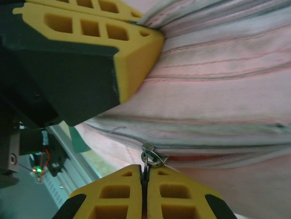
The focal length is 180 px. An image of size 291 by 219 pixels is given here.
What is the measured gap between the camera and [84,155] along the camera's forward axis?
378mm

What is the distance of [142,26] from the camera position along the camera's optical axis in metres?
0.091

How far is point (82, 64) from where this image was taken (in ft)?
0.229

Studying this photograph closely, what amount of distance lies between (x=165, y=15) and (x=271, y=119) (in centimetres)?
6.4

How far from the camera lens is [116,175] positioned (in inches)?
3.09

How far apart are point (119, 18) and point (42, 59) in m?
0.045

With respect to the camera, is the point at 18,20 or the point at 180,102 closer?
the point at 18,20

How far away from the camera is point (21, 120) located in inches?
3.66

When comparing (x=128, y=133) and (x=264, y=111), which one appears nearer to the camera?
(x=264, y=111)

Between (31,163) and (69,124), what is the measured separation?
496 mm

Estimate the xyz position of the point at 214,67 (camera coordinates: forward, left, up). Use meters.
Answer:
(0.079, -0.031, 0.018)

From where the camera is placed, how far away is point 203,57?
83mm

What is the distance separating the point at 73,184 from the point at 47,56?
0.395m

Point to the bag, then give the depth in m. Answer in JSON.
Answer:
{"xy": [227, 68], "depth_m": 0.076}

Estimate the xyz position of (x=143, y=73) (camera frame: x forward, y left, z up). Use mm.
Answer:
(96, 1, 18)

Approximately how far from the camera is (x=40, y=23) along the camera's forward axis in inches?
2.62

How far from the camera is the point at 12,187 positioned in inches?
21.36
